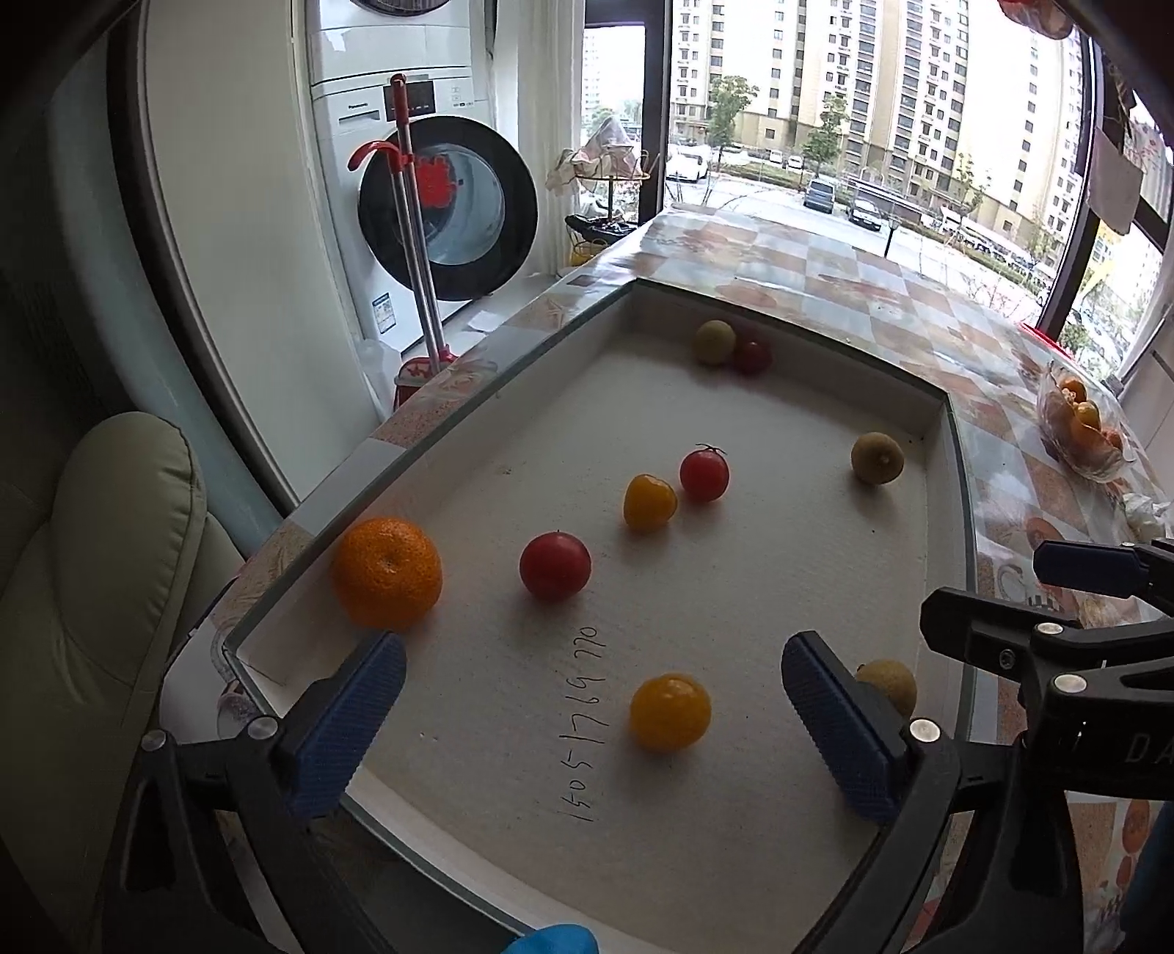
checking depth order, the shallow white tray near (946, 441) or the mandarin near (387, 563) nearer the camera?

the mandarin

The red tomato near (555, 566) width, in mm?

about 24 mm

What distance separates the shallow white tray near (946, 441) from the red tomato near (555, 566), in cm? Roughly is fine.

about 21 cm

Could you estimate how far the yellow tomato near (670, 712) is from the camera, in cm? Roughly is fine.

about 11 cm

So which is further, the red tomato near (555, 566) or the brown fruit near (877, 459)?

the brown fruit

